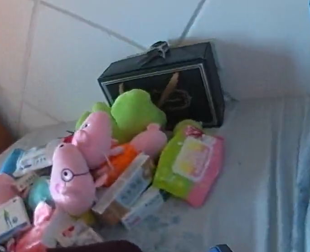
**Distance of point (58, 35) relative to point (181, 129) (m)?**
about 0.460 metres

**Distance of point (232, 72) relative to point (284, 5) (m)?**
about 0.224 metres

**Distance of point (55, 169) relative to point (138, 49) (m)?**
about 0.406 metres

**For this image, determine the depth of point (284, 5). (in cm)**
about 54.9 centimetres

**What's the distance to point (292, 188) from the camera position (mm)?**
about 434 millimetres

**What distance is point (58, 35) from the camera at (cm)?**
about 75.1 centimetres

